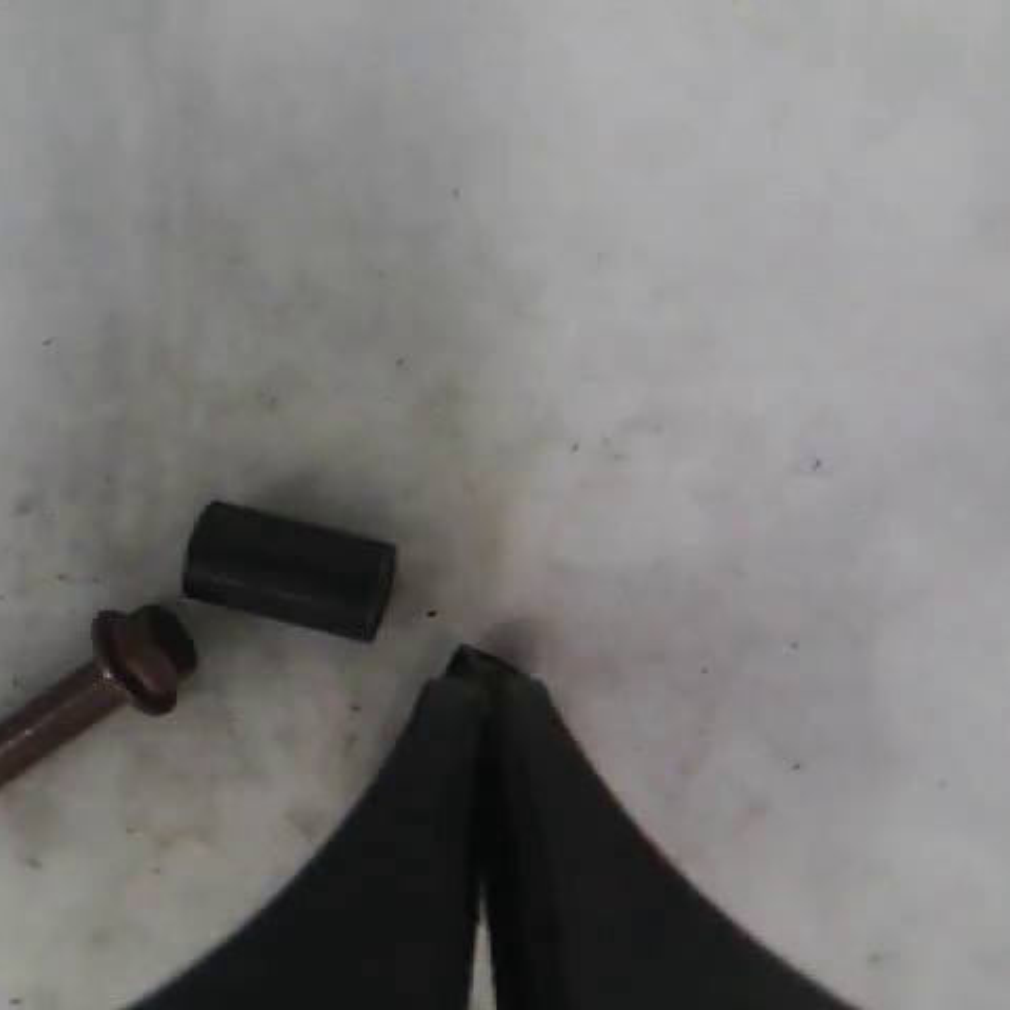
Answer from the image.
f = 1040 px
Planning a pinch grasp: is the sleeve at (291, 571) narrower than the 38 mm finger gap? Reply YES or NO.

YES

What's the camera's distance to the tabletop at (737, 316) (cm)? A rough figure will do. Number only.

20

